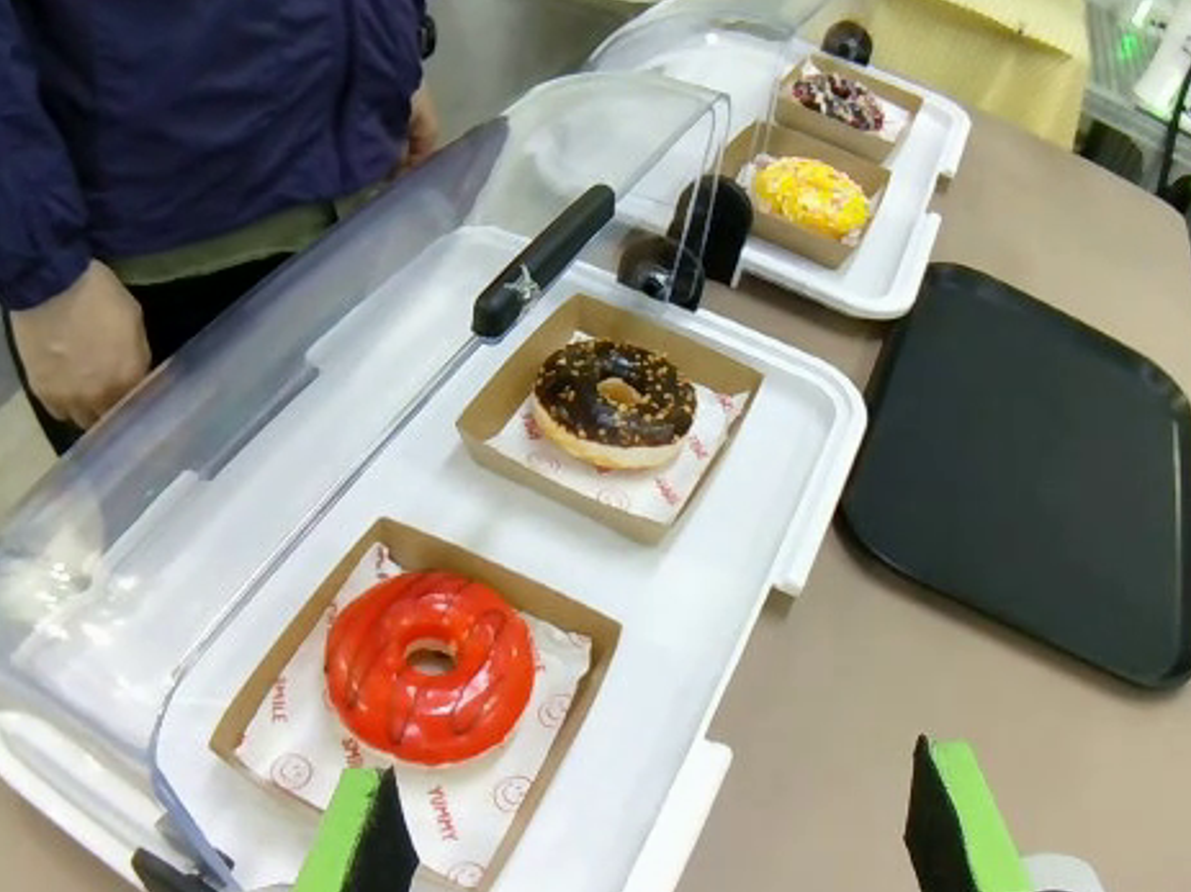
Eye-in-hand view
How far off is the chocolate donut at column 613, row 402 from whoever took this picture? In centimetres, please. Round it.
52 centimetres
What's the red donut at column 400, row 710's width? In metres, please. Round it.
0.09 metres
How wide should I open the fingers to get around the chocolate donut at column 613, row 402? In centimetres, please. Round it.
9 centimetres
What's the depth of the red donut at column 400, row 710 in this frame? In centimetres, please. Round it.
38 centimetres
